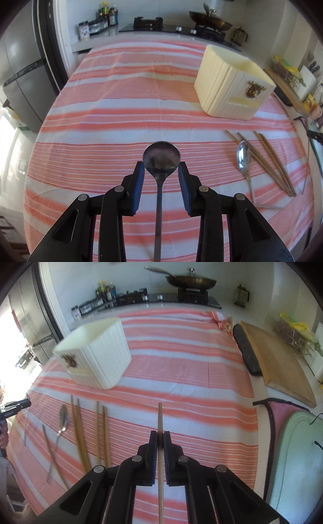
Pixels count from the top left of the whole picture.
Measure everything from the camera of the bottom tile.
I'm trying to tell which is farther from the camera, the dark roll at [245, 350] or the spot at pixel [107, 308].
The farther one is the spot at pixel [107, 308].
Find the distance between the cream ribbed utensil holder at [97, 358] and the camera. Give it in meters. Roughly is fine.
It's roughly 0.20m from the lens.
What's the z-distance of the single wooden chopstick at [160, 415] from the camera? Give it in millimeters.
About 136mm.
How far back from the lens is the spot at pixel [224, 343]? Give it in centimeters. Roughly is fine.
Around 33cm.
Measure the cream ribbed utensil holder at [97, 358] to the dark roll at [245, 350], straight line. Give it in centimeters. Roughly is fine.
Looks like 35cm.
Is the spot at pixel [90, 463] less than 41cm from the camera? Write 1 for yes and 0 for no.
1
